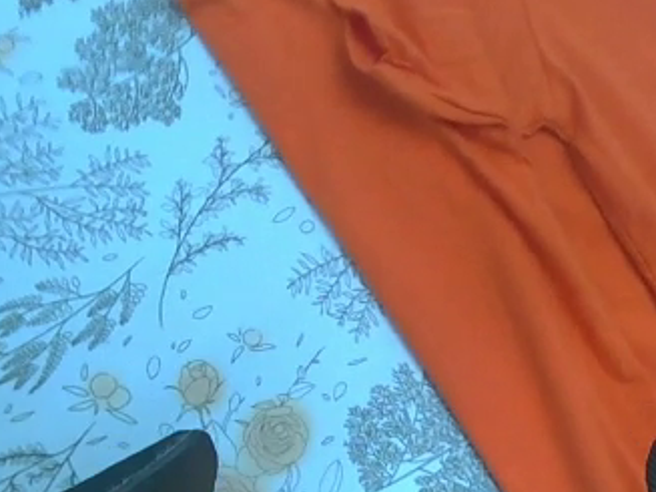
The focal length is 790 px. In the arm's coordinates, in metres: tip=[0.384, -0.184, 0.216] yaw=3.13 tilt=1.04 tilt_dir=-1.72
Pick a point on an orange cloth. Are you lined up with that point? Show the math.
Orange cloth: pixel (480, 79)
Where the gripper would land if lowered vertically: (326, 464)
Error right in the image ≈ 0.060 m
Error up in the image ≈ 0.169 m
Image right, in the arm's axes = (cos(yaw), sin(yaw)) = (cos(3.13), sin(3.13)) = (-1.000, 0.012)
Image up, in the arm's axes = (-sin(yaw), cos(yaw)) = (-0.012, -1.000)
Move = error right × image right + error up × image up = 0.060 × (-1.000, 0.012) + 0.169 × (-0.012, -1.000) = (-0.062, -0.168) m
New position = tip + move = (0.384, -0.184) + (-0.062, -0.168) = (0.322, -0.352) m
Distance to move = √((-0.062)² + (-0.168)²) = 0.179 m
Lined up (within 0.02 m)? 0.179 ≥ 0.02, so no
